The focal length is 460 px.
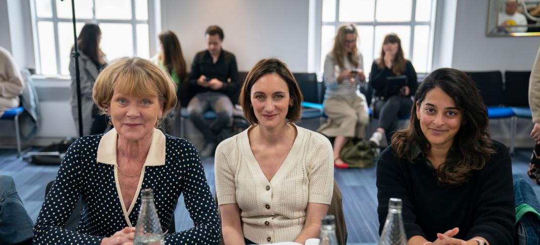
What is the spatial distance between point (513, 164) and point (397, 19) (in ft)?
7.47

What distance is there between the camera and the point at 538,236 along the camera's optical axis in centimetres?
160

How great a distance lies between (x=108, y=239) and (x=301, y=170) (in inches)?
32.3

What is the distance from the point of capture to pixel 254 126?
2074 millimetres

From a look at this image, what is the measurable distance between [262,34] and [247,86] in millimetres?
3663

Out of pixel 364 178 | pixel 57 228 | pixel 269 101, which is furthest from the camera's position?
pixel 364 178

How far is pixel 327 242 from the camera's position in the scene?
1057 mm

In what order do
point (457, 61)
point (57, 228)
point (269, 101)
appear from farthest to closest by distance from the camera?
1. point (457, 61)
2. point (269, 101)
3. point (57, 228)

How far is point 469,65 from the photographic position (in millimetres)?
5570

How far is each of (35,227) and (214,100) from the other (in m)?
3.71

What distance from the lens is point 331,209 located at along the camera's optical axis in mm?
1937

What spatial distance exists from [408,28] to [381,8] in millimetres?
450

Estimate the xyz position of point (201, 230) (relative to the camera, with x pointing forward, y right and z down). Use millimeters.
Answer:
(1548, -233, 364)

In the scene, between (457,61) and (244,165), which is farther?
(457,61)

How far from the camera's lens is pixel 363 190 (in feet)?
13.6

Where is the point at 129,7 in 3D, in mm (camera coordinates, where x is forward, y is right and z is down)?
(5773, -1768, -1452)

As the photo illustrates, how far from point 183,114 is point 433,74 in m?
3.82

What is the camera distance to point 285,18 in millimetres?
5527

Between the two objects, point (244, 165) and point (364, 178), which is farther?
point (364, 178)

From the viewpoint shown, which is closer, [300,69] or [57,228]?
[57,228]

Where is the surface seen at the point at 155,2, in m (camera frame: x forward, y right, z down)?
(5.72, -1.43, -1.50)

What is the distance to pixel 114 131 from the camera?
1706 mm

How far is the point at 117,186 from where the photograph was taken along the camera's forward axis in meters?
1.62
